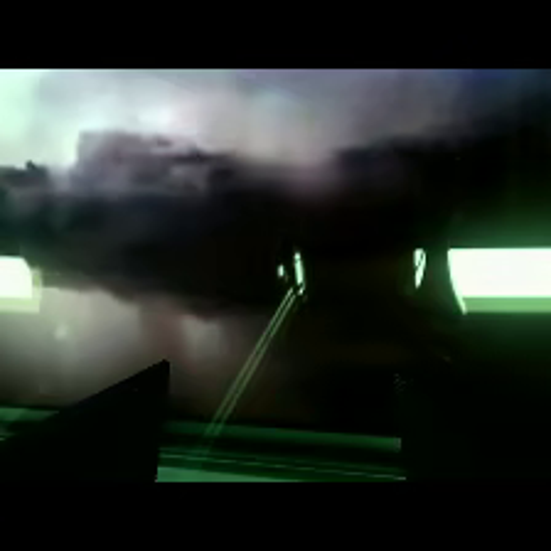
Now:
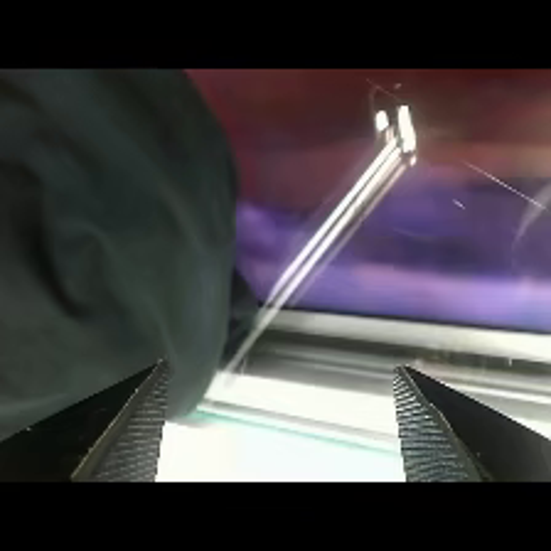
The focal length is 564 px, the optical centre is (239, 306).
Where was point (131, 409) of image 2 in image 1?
on the gripper
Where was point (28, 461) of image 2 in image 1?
on the gripper
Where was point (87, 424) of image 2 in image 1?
on the gripper
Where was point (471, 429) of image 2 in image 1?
on the gripper
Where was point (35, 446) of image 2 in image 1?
on the gripper
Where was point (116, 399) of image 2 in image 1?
on the gripper
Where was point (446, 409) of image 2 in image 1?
on the gripper
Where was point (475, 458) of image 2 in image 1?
on the gripper
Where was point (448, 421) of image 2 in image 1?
on the gripper
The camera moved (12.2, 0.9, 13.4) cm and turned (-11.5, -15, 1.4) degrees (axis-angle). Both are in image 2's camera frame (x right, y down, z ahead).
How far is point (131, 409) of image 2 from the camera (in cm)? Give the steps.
Match in image 1: it moves with the camera, so can't triangulate
Depth ≈ 14.5 cm
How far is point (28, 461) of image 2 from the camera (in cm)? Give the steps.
Match in image 1: it moves with the camera, so can't triangulate
Depth ≈ 10.8 cm
